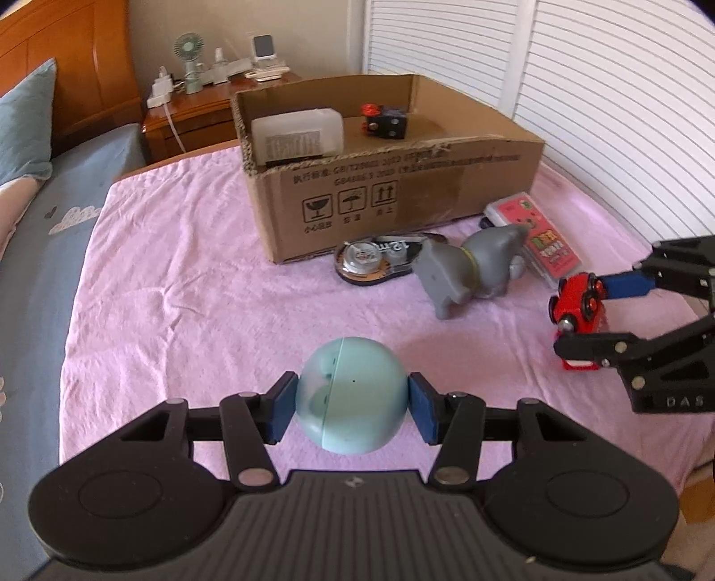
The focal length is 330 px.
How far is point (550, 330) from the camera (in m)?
0.203
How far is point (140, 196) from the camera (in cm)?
30.3
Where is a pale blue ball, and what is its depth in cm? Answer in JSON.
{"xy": [351, 398], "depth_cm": 13.4}
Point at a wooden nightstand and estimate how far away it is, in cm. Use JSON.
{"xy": [202, 118], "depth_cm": 69.6}
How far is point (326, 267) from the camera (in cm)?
23.5
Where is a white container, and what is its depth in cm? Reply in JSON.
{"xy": [313, 132], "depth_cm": 27.2}
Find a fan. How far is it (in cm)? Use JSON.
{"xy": [187, 47], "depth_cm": 67.8}
